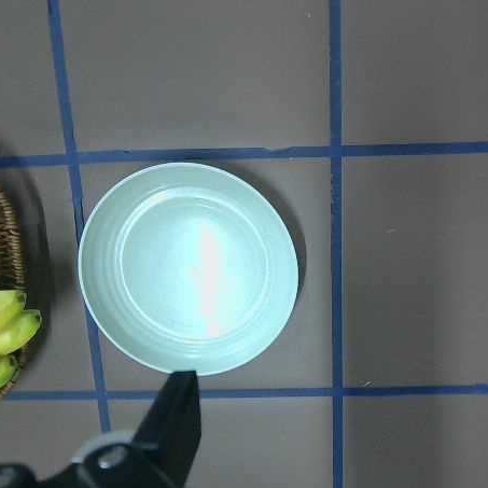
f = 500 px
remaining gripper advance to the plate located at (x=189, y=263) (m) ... 0.31
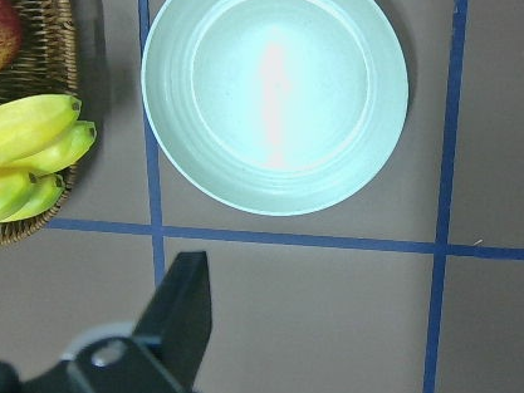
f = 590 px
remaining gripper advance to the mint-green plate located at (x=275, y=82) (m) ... 0.29
